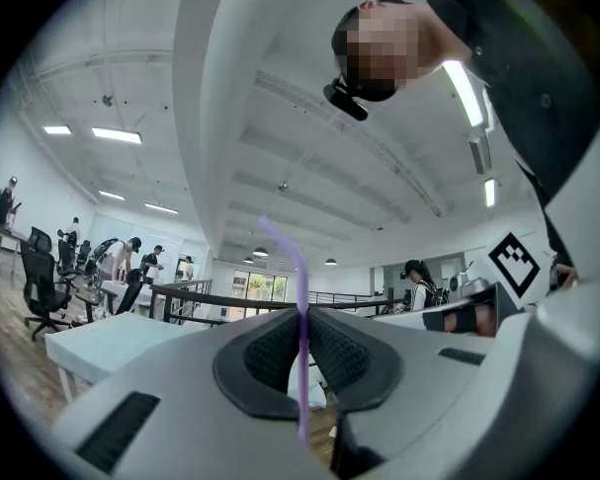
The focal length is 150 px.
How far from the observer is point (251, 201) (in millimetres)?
4557

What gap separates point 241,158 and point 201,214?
160.3cm

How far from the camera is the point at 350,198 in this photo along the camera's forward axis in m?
4.065

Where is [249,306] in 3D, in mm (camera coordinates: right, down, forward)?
(-478, 630, 1300)

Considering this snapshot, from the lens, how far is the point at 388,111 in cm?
149.3

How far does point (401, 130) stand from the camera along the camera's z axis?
1721 mm

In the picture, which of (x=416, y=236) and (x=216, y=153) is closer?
(x=216, y=153)

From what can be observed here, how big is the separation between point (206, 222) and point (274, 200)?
89.94 inches

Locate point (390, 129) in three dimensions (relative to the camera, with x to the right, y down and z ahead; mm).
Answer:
(1388, -1706, 1747)

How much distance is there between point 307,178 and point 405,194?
8.859 feet

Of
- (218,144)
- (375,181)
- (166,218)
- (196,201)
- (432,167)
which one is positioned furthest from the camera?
(166,218)

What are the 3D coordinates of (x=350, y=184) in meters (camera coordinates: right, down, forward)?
(1.217, -1.360, 3.361)

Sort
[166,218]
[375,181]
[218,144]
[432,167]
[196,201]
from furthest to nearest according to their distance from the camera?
1. [166,218]
2. [375,181]
3. [432,167]
4. [196,201]
5. [218,144]

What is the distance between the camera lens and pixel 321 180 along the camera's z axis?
3496mm

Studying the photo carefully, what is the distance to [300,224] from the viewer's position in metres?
5.706

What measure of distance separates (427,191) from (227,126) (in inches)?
163.10

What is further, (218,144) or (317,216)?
(317,216)

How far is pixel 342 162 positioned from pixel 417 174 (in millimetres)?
1615

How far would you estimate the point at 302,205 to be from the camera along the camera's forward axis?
460.3 cm

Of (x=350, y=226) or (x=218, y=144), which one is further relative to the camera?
(x=350, y=226)

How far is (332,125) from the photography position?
70.58 inches

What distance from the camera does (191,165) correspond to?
1147 mm

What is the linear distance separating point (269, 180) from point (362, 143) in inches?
94.01
